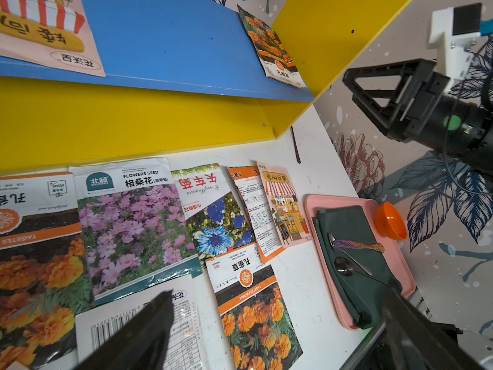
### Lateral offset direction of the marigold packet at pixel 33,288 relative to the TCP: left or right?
left

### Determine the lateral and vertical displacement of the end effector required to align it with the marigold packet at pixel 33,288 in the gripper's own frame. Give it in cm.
left by 22.8 cm, down by 9.0 cm

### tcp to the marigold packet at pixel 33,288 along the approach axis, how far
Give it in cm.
7.3 cm

